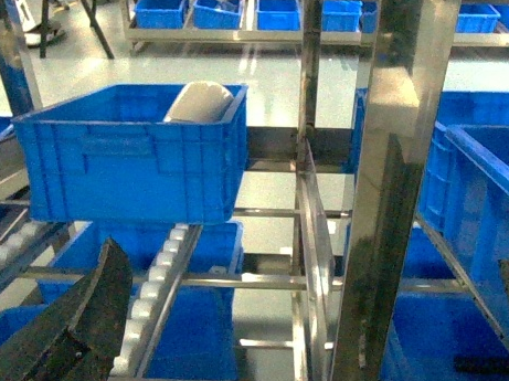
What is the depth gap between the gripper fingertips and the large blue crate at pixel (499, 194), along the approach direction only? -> ~32.3cm
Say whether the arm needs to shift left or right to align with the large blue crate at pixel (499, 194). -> right
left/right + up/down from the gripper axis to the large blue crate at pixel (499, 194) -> right: 23.0cm, down: 20.2cm
